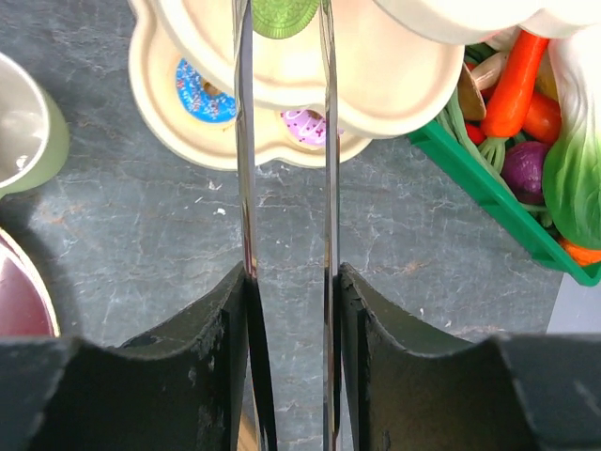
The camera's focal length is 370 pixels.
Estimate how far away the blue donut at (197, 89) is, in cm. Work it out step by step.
Real size ≈ 5.4 cm
Opposite edges: (175, 77), (229, 120)
Apparent size = √((229 - 175)² + (120 - 77)²) = 69 px
Depth = focal length · real size / apparent size = 370 · 5.4 / 69 = 29.0 cm
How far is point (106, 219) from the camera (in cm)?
31.3
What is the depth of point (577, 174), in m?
0.37
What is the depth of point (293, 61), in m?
0.22
